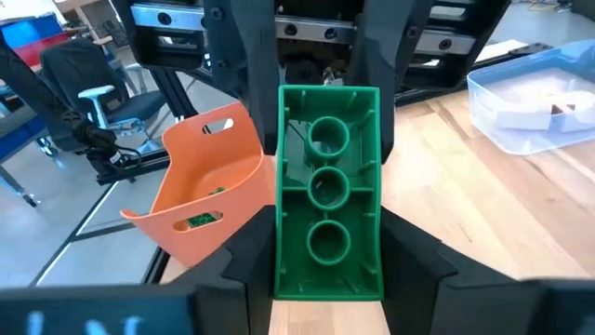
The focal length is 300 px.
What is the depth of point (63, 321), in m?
0.04
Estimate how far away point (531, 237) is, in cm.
30.6
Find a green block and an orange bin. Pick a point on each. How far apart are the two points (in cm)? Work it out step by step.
Green block: at (329, 269), depth ≈ 9.4 cm
Orange bin: at (209, 171), depth ≈ 58.3 cm
Difference in the image plane ≈ 17.8 cm
Depth difference = 58.3 − 9.4 = 48.9 cm
Distance = √(difference in the image plane² + depth difference²) = √(17.8² + 48.9²) = 52.0 cm
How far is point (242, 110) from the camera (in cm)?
54.4
